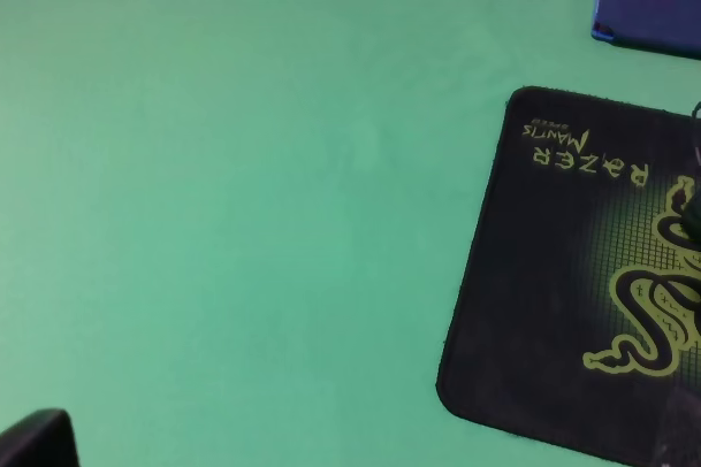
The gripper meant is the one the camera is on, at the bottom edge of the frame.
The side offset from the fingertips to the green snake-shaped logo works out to 178 mm right.
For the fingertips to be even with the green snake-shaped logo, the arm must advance 256 mm.
